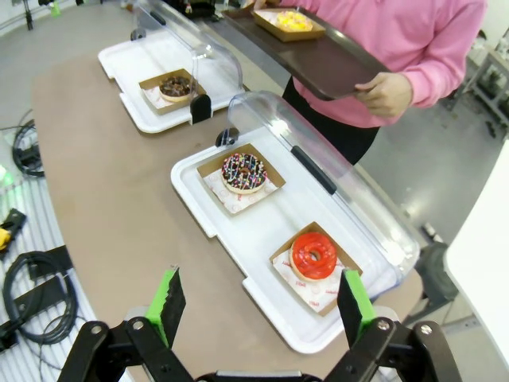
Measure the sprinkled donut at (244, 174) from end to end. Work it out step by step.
Real span ≈ 9.1 cm
Edge pixels: (222, 173), (266, 173)
Apparent span = 266 - 222 = 44 px
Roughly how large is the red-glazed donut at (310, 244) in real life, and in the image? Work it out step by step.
Real span ≈ 9.0 cm
Edge pixels: (305, 234), (320, 279)
Apparent span = sqrt((320 - 305)^2 + (279 - 234)^2) = 47 px
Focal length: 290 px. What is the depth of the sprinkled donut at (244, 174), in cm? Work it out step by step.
Depth = focal length * real span / apparent span = 290 * 9.1 / 44 = 60.0 cm
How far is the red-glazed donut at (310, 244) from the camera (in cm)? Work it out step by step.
Depth = focal length * real span / apparent span = 290 * 9.0 / 47 = 55.5 cm
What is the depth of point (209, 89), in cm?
75.2
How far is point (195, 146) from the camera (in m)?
0.654
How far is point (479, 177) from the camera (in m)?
2.337
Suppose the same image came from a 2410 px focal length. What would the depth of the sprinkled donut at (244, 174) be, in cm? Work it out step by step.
Depth = focal length * real span / apparent span = 2410 * 9.1 / 44 = 498.4 cm
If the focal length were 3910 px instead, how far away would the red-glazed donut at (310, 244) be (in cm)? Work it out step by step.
Depth = focal length * real span / apparent span = 3910 * 9.0 / 47 = 748.7 cm
